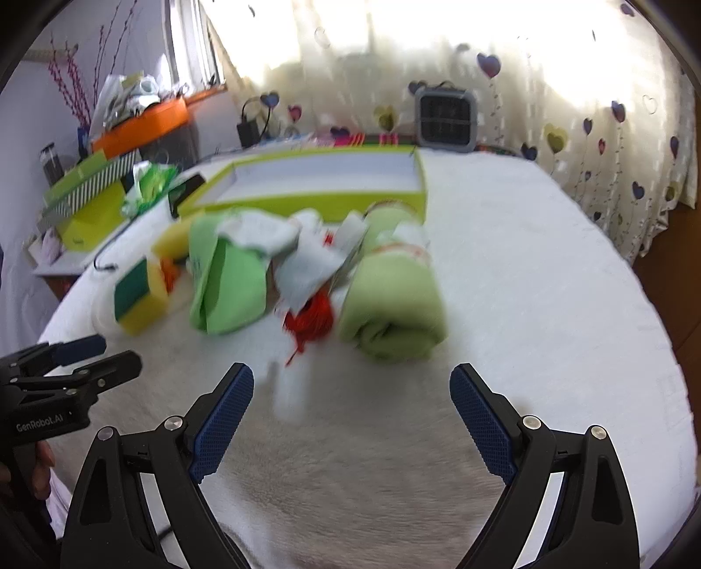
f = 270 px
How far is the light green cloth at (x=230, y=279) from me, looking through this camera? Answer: The light green cloth at (x=230, y=279) is at a depth of 16.0 cm.
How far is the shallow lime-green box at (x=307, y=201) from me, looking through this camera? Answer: The shallow lime-green box at (x=307, y=201) is at a depth of 23.7 cm.
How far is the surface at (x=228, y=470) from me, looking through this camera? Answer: The surface at (x=228, y=470) is at a depth of 10.7 cm.
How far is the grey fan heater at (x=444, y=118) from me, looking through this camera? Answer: The grey fan heater at (x=444, y=118) is at a depth of 39.1 cm.
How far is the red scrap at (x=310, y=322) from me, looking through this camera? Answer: The red scrap at (x=310, y=322) is at a depth of 15.3 cm.
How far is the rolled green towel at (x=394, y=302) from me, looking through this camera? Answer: The rolled green towel at (x=394, y=302) is at a depth of 12.5 cm.
